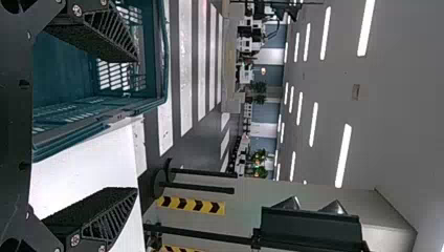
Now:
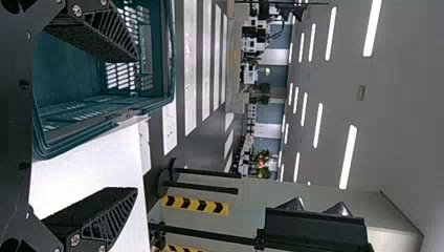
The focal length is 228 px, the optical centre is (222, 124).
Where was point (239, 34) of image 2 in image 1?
[234, 33]
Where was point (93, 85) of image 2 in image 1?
[85, 86]
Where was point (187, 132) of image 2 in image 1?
[183, 132]
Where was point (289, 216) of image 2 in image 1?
[285, 215]
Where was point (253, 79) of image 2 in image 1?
[249, 78]
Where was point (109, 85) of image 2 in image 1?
[101, 86]
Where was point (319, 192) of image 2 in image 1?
[315, 191]
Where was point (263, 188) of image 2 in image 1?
[259, 187]
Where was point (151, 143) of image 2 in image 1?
[146, 143]
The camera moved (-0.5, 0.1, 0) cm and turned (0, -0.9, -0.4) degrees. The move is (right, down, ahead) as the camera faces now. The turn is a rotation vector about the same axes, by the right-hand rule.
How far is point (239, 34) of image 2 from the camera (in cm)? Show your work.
Same point in image 1: (234, 33)
Lens distortion: small
With the camera's turn undone = (234, 33) rotated by (0, 0.9, 0.4) degrees = (238, 33)
Shift in x = 238 - 239 = -1 px, too small to triangulate
Depth ≈ 722.3 cm
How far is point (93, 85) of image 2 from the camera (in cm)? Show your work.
Same point in image 1: (85, 86)
Lens distortion: small
With the camera's turn undone = (85, 86) rotated by (0, 0.9, 0.4) degrees = (90, 85)
Shift in x = 90 - 93 = -3 px, too small to triangulate
Depth ≈ 45.2 cm
